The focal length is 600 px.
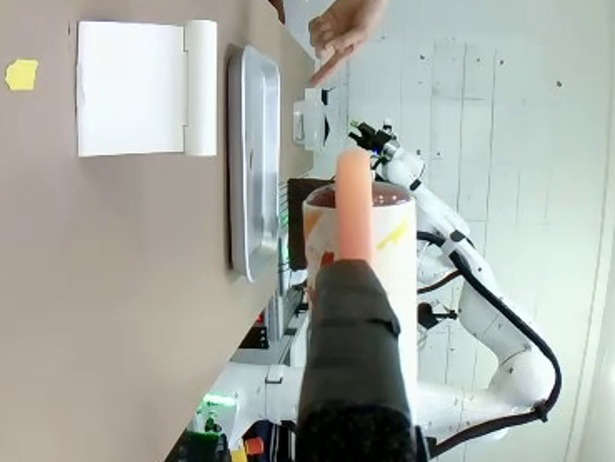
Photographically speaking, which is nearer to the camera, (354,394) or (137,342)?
(354,394)

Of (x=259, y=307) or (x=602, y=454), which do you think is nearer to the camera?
(x=259, y=307)

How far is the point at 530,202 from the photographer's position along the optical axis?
3.815 meters

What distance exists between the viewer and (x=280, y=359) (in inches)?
96.87

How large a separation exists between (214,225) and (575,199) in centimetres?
350.0

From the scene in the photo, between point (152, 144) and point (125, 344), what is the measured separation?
0.608 ft

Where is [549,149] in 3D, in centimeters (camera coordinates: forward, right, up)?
(373.4, 157.7, 55.3)

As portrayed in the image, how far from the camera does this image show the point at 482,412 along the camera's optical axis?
1051 millimetres

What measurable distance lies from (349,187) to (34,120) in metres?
0.270

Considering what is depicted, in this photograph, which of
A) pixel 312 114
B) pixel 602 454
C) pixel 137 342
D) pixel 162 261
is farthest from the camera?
pixel 602 454

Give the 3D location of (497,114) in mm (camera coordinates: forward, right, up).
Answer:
(3770, 1231, 772)

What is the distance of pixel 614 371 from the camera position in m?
3.372

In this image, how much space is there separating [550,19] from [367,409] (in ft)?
13.372

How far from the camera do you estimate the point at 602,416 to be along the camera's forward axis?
348.0 cm

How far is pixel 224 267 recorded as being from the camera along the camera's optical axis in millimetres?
851

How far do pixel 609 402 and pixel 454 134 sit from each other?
2004 millimetres

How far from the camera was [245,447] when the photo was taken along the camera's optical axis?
4.215 ft

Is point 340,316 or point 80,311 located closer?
point 340,316

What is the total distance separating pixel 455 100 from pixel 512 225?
90.4 cm

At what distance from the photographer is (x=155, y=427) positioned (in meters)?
0.586

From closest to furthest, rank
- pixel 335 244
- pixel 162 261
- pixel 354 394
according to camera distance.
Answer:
pixel 354 394 < pixel 335 244 < pixel 162 261

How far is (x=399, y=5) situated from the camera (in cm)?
376.0

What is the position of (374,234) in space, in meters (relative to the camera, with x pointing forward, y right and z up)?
(0.192, 0.021, -0.001)
